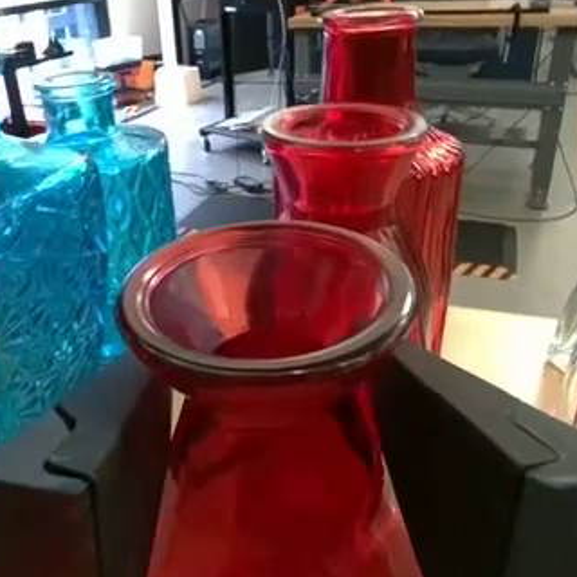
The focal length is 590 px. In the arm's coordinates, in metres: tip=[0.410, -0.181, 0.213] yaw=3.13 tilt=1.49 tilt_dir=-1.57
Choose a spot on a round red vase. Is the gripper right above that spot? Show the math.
Round red vase: at (273, 309)
Where the gripper would land: (276, 356)
Error right in the picture ≈ 0.000 m
Error up in the picture ≈ -0.002 m
Picture right, in the arm's axes = (cos(yaw), sin(yaw)) = (cos(3.13), sin(3.13)) = (-1.000, 0.012)
Picture up, in the arm's axes = (-sin(yaw), cos(yaw)) = (-0.012, -1.000)
Move = error right × picture right + error up × picture up = 0.000 × (-1.000, 0.012) + (-0.002) × (-0.012, -1.000) = (0.000, 0.002) m
New position = tip + move = (0.410, -0.181) + (0.000, 0.002) = (0.410, -0.179) m
Length of the move = √(0.000² + 0.002²) = 0.002 m
Lined up (within 0.02 m)? 0.002 < 0.02, so yes
